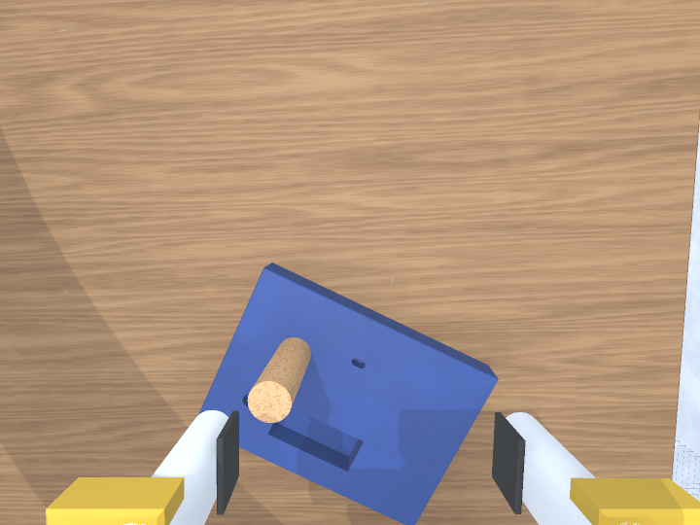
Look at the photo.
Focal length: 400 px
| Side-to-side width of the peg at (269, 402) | 0.02 meters |
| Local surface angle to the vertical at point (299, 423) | 90 deg |
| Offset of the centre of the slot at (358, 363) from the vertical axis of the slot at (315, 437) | 0.05 meters |
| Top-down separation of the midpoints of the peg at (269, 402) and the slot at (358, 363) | 0.03 meters |
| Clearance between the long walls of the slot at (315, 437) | 0.02 meters |
